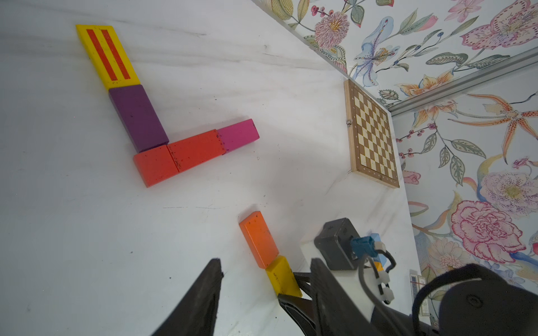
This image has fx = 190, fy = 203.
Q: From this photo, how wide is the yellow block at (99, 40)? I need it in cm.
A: 3cm
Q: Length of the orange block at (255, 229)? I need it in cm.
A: 6cm
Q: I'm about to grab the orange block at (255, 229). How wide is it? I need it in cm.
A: 3cm
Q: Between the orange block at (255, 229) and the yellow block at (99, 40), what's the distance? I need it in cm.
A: 24cm
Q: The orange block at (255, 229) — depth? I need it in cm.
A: 23cm
